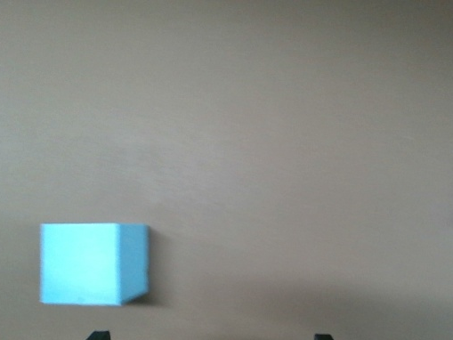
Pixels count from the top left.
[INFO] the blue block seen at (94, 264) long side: 82 millimetres
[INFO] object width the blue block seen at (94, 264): 58 millimetres
